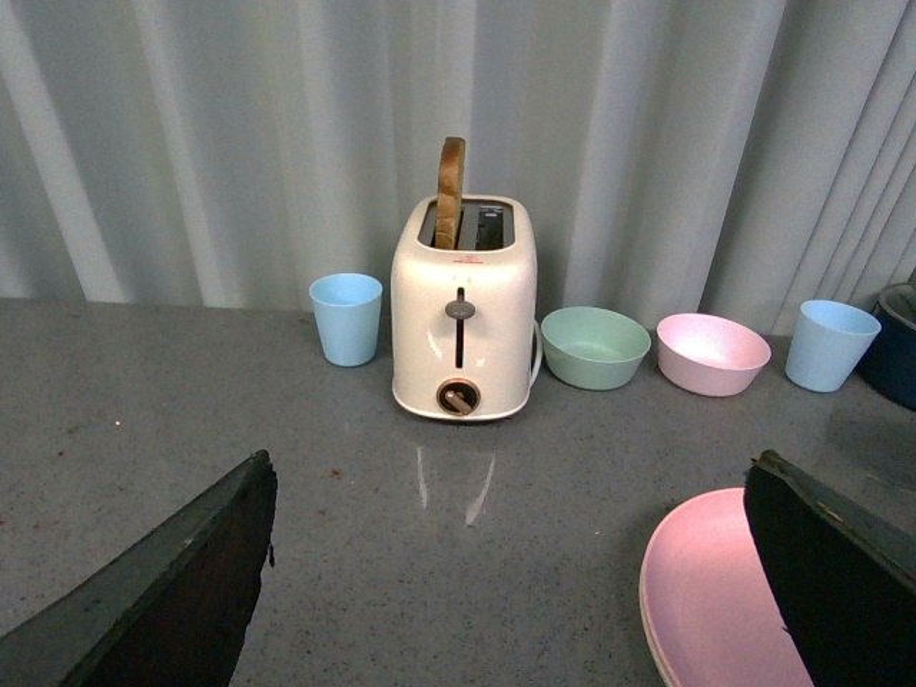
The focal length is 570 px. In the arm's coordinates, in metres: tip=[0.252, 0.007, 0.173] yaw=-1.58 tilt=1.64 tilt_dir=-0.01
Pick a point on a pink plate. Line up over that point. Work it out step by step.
Pink plate: pixel (713, 626)
Spot straight below the gripper: below the picture
Offset right in the picture ≈ 0.168 m
Offset up in the picture ≈ 0.177 m
Picture right, in the arm's axes = (cos(yaw), sin(yaw)) = (cos(-1.58), sin(-1.58)) = (-0.009, -1.000)
Picture up, in the arm's axes = (-sin(yaw), cos(yaw)) = (1.000, -0.009)
Move = offset right × picture right + offset up × picture up = 0.168 × (-0.009, -1.000) + 0.177 × (1.000, -0.009) = (0.175, -0.170) m
New position = tip + move = (0.252, 0.007) + (0.175, -0.170) = (0.427, -0.163) m
Length of the move = √(0.175² + (-0.170)²) = 0.244 m
Already lined up (within 0.02 m)? 0.244 ≥ 0.02, so no
